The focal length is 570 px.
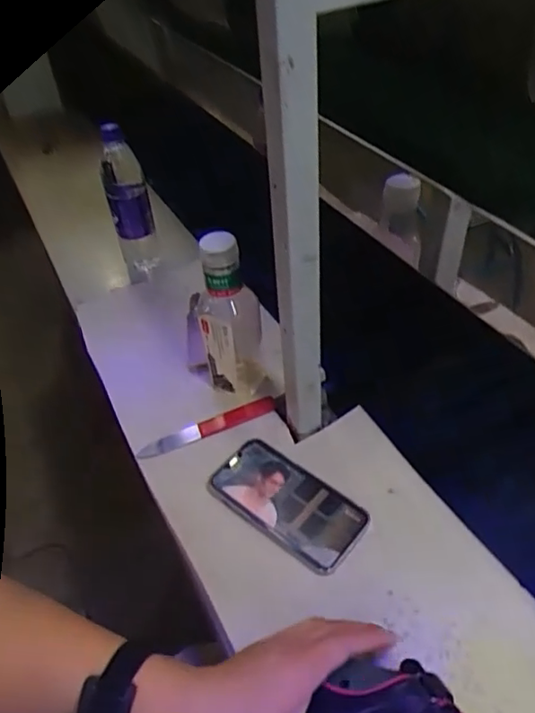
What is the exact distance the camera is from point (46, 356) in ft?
3.187

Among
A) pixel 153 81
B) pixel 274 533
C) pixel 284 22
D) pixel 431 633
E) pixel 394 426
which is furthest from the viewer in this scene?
pixel 153 81

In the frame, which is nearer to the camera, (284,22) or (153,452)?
(284,22)

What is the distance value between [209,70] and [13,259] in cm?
47.4

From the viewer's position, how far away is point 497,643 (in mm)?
482

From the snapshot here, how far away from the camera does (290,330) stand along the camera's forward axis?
1.882ft

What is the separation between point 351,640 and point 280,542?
0.496ft

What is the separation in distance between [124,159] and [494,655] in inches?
31.78

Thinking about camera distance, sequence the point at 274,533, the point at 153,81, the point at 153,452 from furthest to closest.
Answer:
the point at 153,81, the point at 153,452, the point at 274,533

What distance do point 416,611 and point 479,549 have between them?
0.293 feet

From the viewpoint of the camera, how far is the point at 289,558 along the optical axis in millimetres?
553

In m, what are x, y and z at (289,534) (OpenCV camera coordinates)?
(0.022, 0.175, 0.563)

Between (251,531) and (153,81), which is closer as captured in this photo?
(251,531)

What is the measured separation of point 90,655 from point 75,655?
0.40 inches

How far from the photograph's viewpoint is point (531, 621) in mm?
489

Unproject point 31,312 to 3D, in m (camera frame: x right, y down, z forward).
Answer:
(-0.407, -0.077, 0.989)

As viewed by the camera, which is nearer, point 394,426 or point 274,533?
point 274,533

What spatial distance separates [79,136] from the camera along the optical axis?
1.309 m

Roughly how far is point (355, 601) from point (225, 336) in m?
0.301

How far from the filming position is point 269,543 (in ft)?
1.857

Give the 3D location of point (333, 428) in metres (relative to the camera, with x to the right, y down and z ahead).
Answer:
(0.075, 0.082, 0.654)

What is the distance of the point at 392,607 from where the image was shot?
51.7cm

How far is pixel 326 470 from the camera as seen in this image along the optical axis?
0.618 meters
